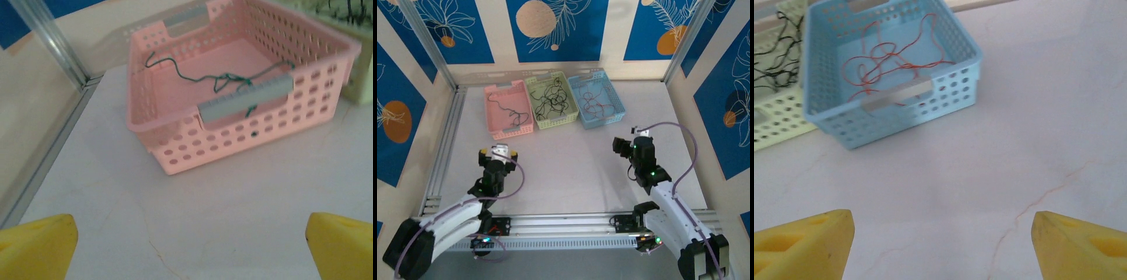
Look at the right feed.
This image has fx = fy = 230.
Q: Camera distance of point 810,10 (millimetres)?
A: Relative to the camera, point 810,10 sits at a depth of 386 millimetres.
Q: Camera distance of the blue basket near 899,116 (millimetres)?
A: Relative to the camera, the blue basket near 899,116 sits at a depth of 276 millimetres.
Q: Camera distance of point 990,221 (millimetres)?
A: Relative to the camera, point 990,221 sits at a depth of 231 millimetres.
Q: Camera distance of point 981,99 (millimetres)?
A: Relative to the camera, point 981,99 sits at a depth of 322 millimetres.
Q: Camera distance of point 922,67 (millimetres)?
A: Relative to the camera, point 922,67 sits at a depth of 372 millimetres.
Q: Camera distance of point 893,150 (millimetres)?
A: Relative to the camera, point 893,150 sits at a depth of 298 millimetres.
